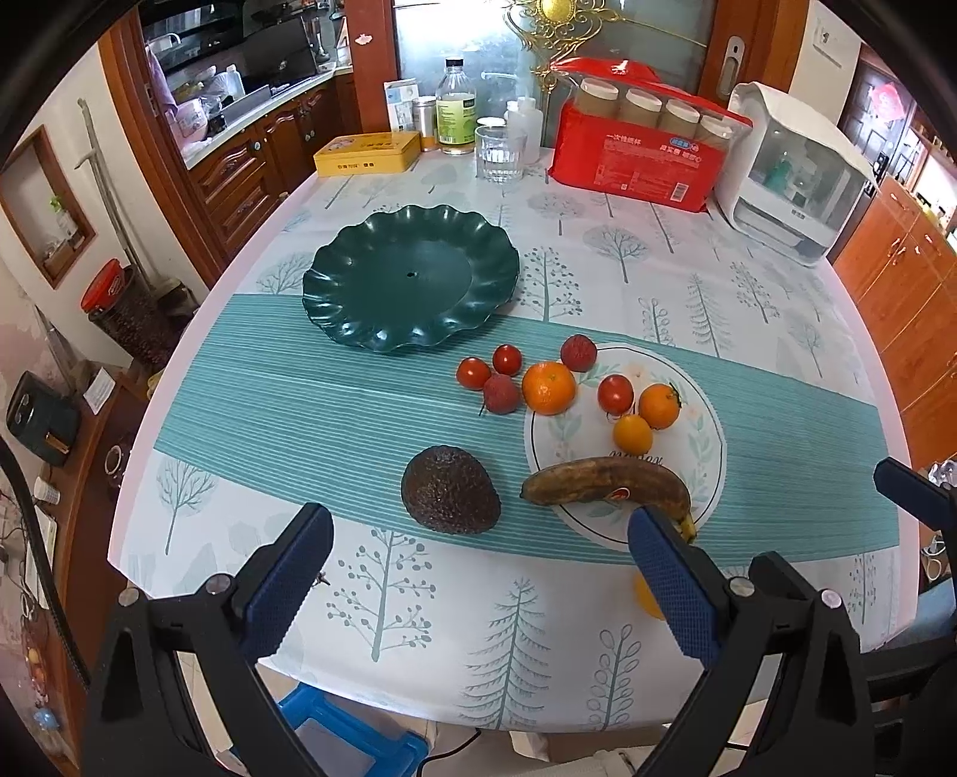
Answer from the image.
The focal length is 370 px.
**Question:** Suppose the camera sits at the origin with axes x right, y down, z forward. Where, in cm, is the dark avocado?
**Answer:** (-1.7, 5.8, 23.4)

